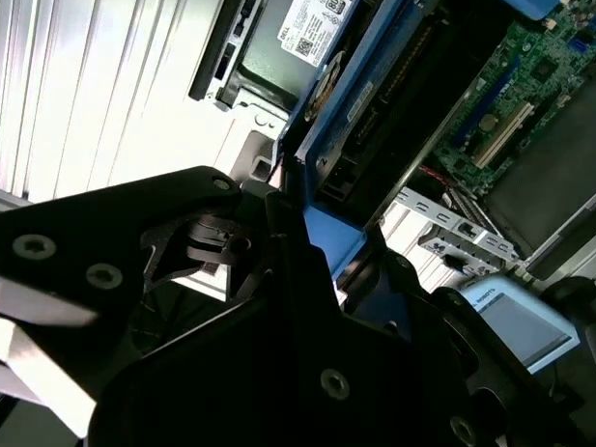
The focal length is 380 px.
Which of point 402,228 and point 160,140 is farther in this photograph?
point 402,228

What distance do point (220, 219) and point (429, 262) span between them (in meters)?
0.51

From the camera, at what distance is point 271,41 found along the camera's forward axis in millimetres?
274

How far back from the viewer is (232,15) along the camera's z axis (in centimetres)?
25.7

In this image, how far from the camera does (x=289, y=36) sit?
0.894 ft

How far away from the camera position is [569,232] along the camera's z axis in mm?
335

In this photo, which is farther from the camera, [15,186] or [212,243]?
[15,186]

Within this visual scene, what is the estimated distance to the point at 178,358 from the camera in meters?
0.06

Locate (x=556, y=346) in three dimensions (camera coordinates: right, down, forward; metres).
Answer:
(0.408, 0.194, 0.597)

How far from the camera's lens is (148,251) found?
89 mm

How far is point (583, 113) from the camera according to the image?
1.290 ft

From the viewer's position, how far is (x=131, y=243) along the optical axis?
0.250 ft

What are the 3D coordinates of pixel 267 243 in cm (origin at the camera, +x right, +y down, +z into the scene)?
(-0.8, 0.5, 10.0)

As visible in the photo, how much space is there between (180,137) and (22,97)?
192mm

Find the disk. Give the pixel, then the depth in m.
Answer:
(376, 122), 0.121 m

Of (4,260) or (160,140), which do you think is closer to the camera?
(4,260)

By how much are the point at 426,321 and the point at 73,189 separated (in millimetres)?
549

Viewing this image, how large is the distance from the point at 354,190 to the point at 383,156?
1.4cm
